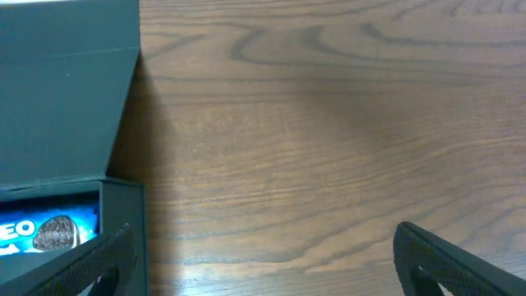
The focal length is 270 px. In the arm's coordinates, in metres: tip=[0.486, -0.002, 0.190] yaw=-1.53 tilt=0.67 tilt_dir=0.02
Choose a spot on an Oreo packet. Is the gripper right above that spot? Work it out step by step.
Oreo packet: pixel (43, 227)
Spot straight below the gripper: (257, 222)
Gap right in the image ≈ -0.192 m
Gap up in the image ≈ -0.005 m
Image right, in the arm's axes = (cos(yaw), sin(yaw)) = (cos(-1.53), sin(-1.53)) = (0.041, -0.999)
Image up, in the arm's axes = (-sin(yaw), cos(yaw)) = (0.999, 0.041)
Move = gap right × image right + gap up × image up = -0.192 × (0.041, -0.999) + (-0.005) × (0.999, 0.041) = (-0.013, 0.192) m
Target = tip + move = (0.486, -0.002) + (-0.013, 0.192) = (0.473, 0.190) m
Distance to move = √((-0.013)² + 0.192²) = 0.192 m
Lined up (within 0.02 m)? 0.192 ≥ 0.02, so no
